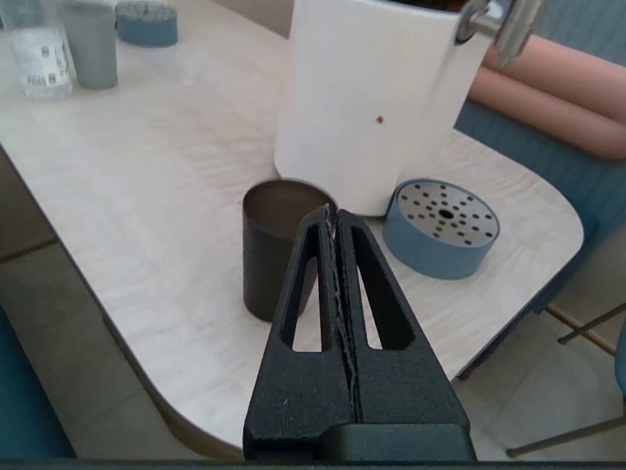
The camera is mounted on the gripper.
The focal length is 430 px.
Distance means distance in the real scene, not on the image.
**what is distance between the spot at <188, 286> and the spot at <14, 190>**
114.5 centimeters

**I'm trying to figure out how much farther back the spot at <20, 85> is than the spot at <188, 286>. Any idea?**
24.7 centimeters

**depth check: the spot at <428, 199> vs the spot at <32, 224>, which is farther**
the spot at <32, 224>

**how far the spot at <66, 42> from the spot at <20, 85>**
11.5 centimeters

